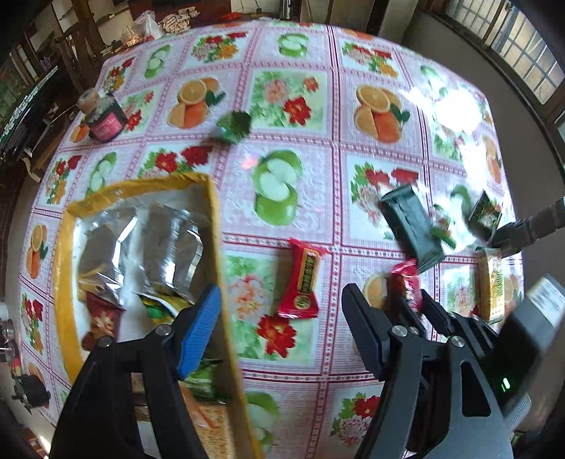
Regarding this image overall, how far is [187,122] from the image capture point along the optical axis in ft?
0.759

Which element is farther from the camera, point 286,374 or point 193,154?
point 193,154

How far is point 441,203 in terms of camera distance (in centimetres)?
21.1

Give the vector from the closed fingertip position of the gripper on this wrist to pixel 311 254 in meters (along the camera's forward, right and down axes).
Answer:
(0.039, 0.024, -0.018)

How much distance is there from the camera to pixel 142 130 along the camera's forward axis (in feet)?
0.761

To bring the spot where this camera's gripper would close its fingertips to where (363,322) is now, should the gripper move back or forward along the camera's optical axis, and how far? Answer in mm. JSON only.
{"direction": "back", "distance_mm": 49}

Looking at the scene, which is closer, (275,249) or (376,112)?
(275,249)

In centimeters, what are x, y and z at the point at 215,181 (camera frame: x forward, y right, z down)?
(20.7, -6.5, -5.2)

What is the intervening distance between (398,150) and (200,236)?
0.235m

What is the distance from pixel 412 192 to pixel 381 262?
89 millimetres

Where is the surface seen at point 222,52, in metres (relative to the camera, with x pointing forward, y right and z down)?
(0.234, -0.086, -0.270)

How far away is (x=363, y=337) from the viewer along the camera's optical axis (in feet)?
0.262

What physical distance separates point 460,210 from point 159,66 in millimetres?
512

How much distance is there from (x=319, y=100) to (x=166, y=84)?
231 mm

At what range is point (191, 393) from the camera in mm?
124

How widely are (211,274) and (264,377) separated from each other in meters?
0.100

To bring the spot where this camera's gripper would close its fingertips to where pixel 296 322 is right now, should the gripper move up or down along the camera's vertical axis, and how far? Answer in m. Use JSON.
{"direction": "down", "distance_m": 0.041}

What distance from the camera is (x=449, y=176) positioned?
8.42 inches

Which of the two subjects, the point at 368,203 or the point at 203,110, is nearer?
the point at 368,203

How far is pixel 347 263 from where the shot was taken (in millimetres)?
187

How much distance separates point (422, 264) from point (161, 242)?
24.5 centimetres

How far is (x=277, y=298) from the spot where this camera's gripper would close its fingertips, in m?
0.051

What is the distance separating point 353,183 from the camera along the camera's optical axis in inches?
8.34

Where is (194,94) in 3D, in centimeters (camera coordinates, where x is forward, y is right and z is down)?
(23.5, -11.7, -18.8)

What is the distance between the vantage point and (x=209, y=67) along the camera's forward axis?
23.3 cm
